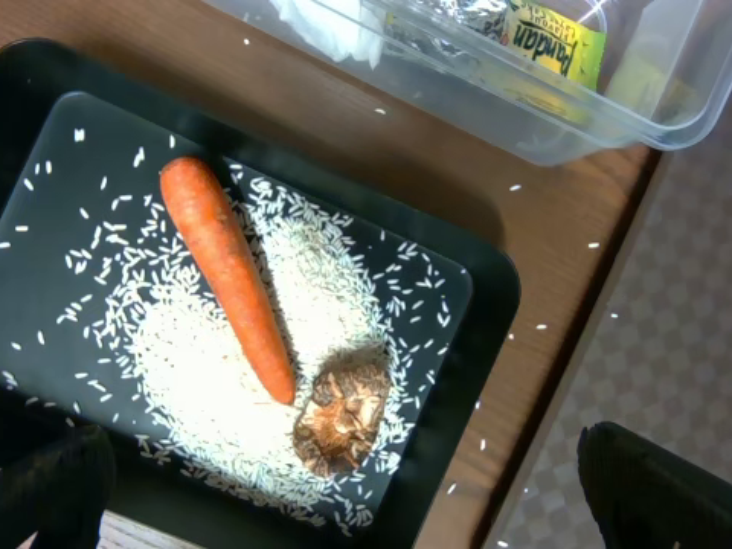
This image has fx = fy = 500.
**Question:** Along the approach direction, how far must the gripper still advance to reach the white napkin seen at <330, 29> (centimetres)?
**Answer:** Approx. 20.0 cm.

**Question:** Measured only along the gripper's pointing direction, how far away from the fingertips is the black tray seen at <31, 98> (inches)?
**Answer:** 7.4 in in the pointing direction.

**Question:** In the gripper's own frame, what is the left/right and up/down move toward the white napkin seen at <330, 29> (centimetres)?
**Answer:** Move the gripper 0.8 cm left and 7.4 cm up.

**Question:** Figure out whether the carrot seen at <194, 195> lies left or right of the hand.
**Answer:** Pretty sure it's left.

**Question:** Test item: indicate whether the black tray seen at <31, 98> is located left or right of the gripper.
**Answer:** The black tray seen at <31, 98>? left.

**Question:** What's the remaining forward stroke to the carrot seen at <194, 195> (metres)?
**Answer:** About 0.160 m, forward only.

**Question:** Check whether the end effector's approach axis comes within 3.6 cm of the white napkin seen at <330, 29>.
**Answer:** No

